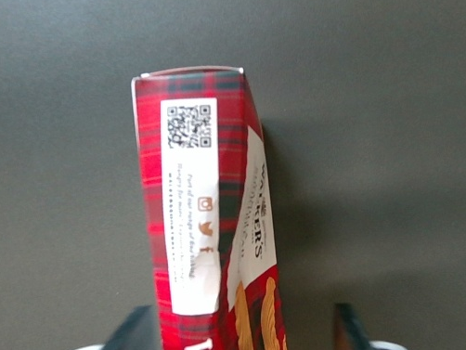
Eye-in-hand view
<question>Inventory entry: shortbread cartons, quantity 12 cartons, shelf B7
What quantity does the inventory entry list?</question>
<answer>12 cartons</answer>
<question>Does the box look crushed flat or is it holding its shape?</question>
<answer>Holding its shape</answer>
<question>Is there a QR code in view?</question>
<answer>Yes, there is.</answer>
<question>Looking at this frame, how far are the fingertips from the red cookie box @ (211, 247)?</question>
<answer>Roughly 6.1cm</answer>
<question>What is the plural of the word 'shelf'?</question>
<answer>The plural of 'shelf' is 'shelves'.</answer>
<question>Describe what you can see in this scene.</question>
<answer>A red tartan box with Walkers branding rests on a plain dark grey surface. A white panel on it carries a QR code, small print and social media icons. Blurry gripper tips show at the bottom edge of the photo.</answer>
